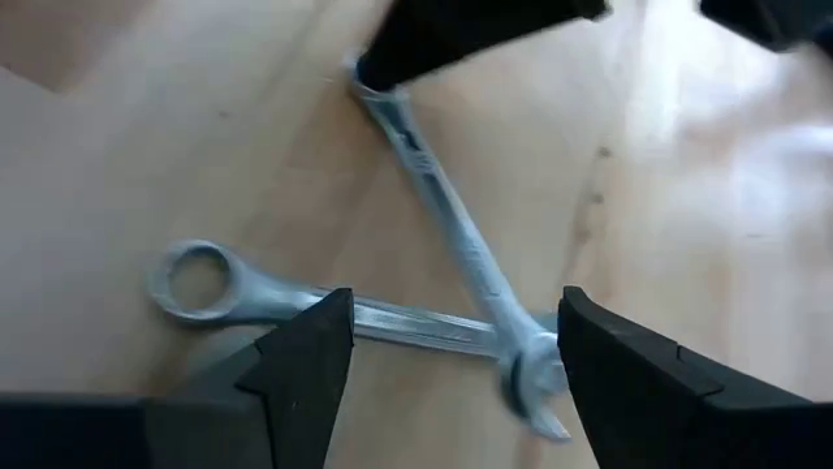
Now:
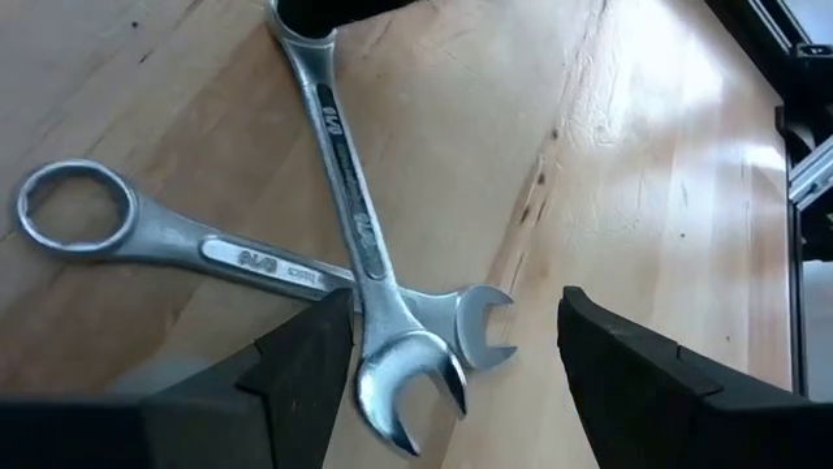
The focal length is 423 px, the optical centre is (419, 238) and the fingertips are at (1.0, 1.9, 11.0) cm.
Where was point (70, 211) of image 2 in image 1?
[191, 284]
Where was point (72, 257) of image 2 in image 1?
[196, 324]
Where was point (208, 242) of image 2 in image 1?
[306, 300]
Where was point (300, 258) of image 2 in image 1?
[382, 304]
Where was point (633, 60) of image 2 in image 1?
[677, 64]
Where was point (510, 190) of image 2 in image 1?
[567, 214]
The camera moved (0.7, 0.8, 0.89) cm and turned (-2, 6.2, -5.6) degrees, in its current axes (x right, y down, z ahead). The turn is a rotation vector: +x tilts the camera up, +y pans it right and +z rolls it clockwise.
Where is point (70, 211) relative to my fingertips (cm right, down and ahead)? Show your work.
In image 1: (191, 284)
Lens distortion: small
Corrected for the turn = (191, 284) rotated by (2, -6.2, 5.6) degrees = (126, 246)
Parallax in x = 126 - 70 = 56 px
Pixels from centre = 126 - 419 = -293 px
Depth = (focal length * move right - pixels from centre * move ahead) / parallax = (423 * 0.7 - (-293) * 0.89) / 56 = (296.1 - (-260.77)) / 56 = 556.87 / 56 = 9.9 cm
Right of the camera = (x - centre x) * depth / focal length = (70 - 419) * 9.9 / 423 = -8.2 cm
Down from the camera = (y - centre y) * depth / focal length = (211 - 238) * 9.9 / 423 = -0.6 cm
From the fingertips = (right, down, depth) - fingertips = (-8.2, -0.6, 9.9) - (1.0, 1.9, 11.0) = (-9.2, -2.5, -1.1) cm
Between the fingers? no
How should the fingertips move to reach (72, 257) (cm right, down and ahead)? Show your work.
In image 1: (196, 324)
Lens distortion: small
Corrected for the turn = (196, 324) rotated by (2, -6.2, 5.6) degrees = (128, 288)
Parallax in x = 128 - 72 = 56 px
Pixels from centre = 128 - 419 = -291 px
Depth = (focal length * move right - pixels from centre * move ahead) / parallax = (423 * 0.7 - (-291) * 0.89) / 56 = (296.1 - (-258.99)) / 56 = 555.09 / 56 = 9.9 cm
Right of the camera: about -8.3 cm
Down from the camera: about 0.4 cm
From the fingertips = (right, down, depth) - fingertips = (-8.3, 0.4, 9.9) - (1.0, 1.9, 11.0) = (-9.3, -1.5, -1.1) cm
Between the fingers? no
